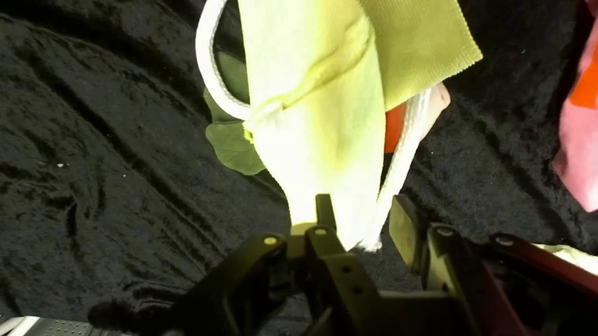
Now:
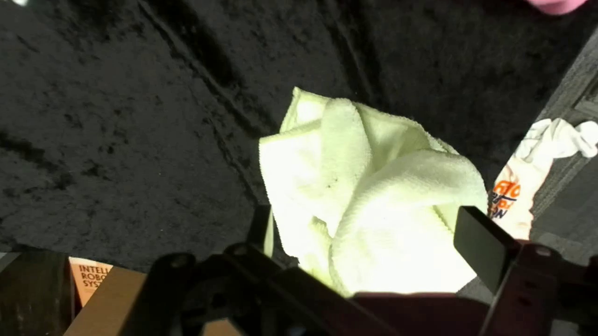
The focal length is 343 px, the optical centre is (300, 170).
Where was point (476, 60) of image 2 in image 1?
out of view
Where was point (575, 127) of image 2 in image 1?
out of view
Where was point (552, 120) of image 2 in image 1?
out of view
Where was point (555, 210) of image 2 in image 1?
out of view
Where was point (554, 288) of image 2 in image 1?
on the gripper
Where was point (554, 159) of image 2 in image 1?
out of view
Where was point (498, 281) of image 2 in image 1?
on the gripper
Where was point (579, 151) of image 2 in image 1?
out of view
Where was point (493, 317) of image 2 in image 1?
on the gripper
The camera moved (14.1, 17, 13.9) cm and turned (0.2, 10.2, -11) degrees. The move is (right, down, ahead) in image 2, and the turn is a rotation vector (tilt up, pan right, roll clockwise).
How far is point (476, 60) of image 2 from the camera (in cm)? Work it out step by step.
Same point in image 1: out of view, so can't triangulate
Depth ≈ 23.2 cm
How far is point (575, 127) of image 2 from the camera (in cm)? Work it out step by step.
Same point in image 1: out of view, so can't triangulate
Depth ≈ 117.6 cm
